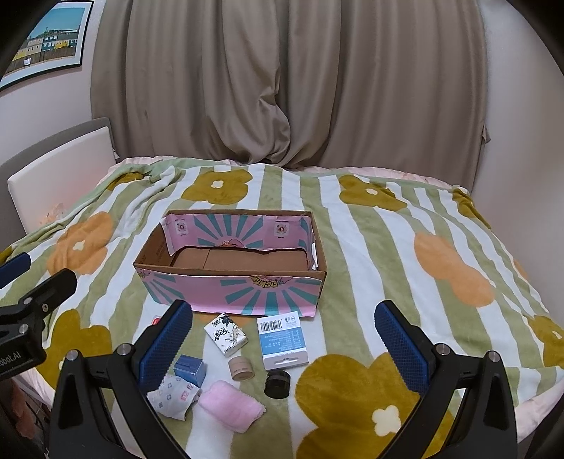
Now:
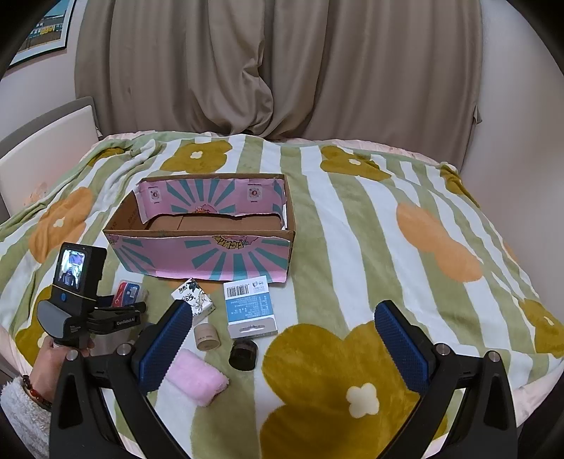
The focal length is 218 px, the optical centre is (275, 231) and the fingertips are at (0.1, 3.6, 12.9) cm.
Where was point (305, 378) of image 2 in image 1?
[334, 403]
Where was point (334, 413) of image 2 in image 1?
[361, 433]
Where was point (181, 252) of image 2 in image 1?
[215, 290]
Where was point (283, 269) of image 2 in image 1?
[313, 305]
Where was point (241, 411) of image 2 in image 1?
[277, 435]
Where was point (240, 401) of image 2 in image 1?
[275, 426]
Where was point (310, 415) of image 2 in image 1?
[339, 435]
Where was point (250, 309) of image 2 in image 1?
[283, 343]
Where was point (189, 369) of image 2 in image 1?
[226, 399]
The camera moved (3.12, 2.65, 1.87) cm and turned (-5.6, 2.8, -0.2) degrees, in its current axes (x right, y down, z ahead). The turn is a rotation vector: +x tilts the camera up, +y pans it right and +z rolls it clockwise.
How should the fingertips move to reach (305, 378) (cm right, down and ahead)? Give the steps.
Match in image 1: (334, 403)
Lens distortion: too large to triangulate
Depth by eye ~ 23.0 cm
Right of the camera ~ 3.9 cm
Down from the camera ~ 18.7 cm
From the fingertips = (right, down, depth) - fingertips = (3.9, 18.7, 23.0) - (0.1, 3.6, 12.9) = (3.8, 15.1, 10.1) cm
Between the fingers? no
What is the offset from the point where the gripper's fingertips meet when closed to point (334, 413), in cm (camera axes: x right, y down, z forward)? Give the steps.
Match in image 1: (361, 433)
Lens distortion: too large to triangulate
Depth by eye ~ 19.3 cm
Right of the camera ~ 7.5 cm
Down from the camera ~ 22.8 cm
From the fingertips = (right, down, depth) - fingertips = (7.5, 22.8, 19.3) - (0.1, 3.6, 12.9) = (7.4, 19.2, 6.4) cm
Between the fingers? no
